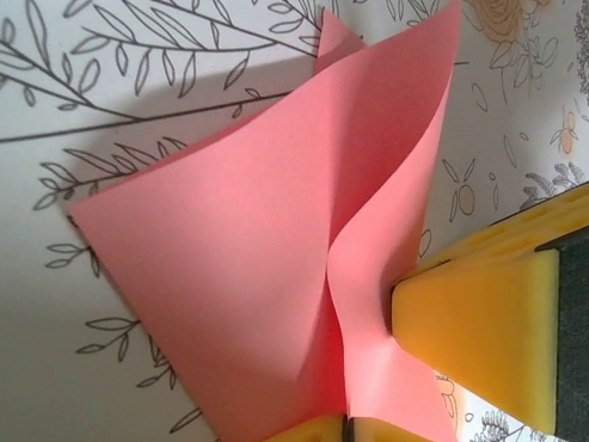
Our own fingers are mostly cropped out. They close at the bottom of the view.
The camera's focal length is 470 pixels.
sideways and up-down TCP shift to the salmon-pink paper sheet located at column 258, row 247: 16 millimeters to the left; 40 millimeters up.
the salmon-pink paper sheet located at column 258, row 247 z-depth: 81 millimeters.
